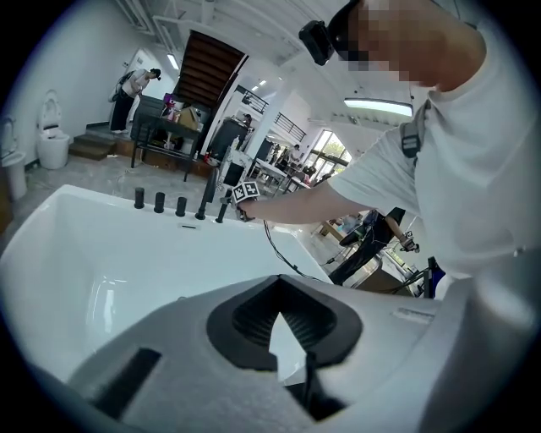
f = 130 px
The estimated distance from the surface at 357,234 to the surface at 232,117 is 3.1 meters.
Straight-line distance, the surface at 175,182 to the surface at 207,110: 2.2 meters.
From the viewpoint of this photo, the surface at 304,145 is 5.1 meters away.
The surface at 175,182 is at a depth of 1.7 meters.
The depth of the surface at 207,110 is 2.4 meters.
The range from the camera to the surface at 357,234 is 1.4 meters.
